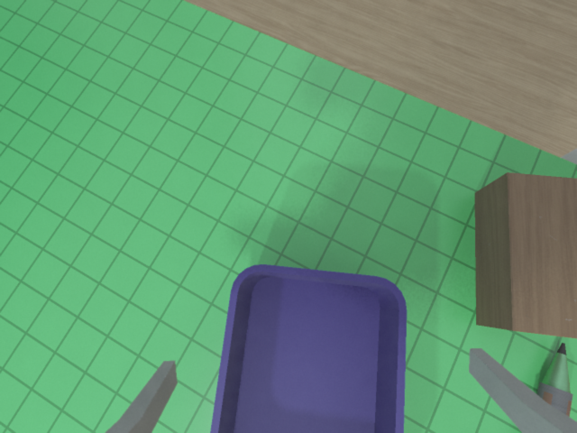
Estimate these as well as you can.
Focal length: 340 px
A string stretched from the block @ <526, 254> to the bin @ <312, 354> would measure 152 mm.
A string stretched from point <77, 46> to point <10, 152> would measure 116 mm.
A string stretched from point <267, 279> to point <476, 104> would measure 1261 mm.
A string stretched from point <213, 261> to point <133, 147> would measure 122 mm.
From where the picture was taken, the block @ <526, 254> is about 206 mm away.
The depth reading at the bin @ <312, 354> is 238 mm.
